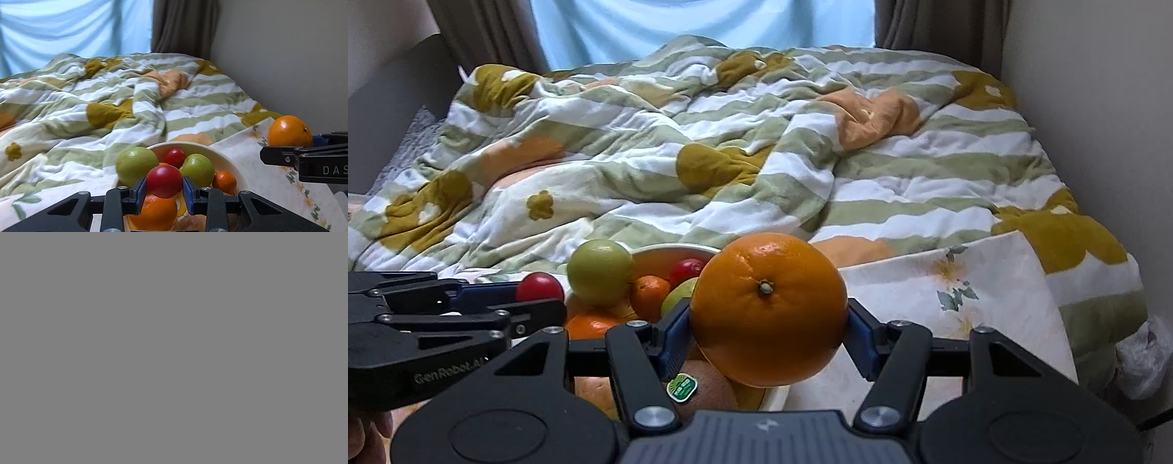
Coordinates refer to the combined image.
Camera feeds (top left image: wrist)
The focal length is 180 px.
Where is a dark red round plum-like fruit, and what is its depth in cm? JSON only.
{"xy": [164, 181], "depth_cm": 13.5}
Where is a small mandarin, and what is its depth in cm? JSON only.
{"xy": [224, 181], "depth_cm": 22.9}
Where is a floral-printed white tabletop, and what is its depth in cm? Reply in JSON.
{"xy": [249, 150], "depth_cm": 32.4}
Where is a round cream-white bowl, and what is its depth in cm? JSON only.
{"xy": [233, 168], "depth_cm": 25.2}
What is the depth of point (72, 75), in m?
0.761
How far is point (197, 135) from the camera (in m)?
0.542
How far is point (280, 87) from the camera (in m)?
0.752
